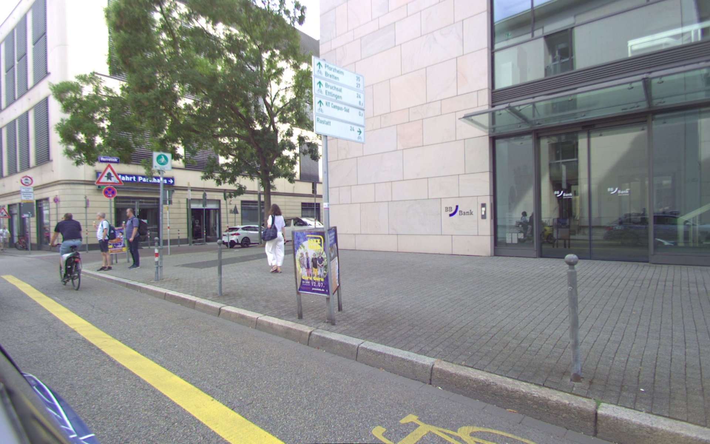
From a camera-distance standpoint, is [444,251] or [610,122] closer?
[610,122]

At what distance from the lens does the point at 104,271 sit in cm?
1144

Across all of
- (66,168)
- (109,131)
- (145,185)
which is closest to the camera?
(109,131)

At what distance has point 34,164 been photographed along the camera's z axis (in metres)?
26.1

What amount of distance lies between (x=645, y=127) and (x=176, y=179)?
27.4 metres

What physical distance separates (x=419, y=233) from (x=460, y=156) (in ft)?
8.72

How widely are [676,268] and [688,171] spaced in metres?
18.0

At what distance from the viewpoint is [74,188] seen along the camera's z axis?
22.6 m

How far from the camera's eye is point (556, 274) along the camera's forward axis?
739 cm

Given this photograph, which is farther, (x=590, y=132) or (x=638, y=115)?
(x=590, y=132)

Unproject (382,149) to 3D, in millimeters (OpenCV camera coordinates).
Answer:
(1131, -2407, 12828)

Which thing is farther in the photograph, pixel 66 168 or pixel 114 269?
pixel 66 168

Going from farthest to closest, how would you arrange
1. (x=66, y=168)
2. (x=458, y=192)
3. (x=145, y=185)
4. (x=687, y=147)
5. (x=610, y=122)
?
1. (x=145, y=185)
2. (x=66, y=168)
3. (x=687, y=147)
4. (x=458, y=192)
5. (x=610, y=122)

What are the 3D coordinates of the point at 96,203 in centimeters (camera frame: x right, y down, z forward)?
(-1607, -105, 2346)

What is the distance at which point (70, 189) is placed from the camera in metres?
22.6

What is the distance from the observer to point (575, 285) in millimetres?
6344

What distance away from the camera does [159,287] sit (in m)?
8.36

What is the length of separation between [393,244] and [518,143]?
748 inches

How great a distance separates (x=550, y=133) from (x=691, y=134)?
56.8 feet

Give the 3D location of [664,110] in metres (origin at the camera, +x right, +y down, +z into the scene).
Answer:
(6.91, -2.36, 8.09)

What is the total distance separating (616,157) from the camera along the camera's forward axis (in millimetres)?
23187

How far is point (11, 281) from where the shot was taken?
1017 cm

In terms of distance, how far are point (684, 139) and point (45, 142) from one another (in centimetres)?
3898
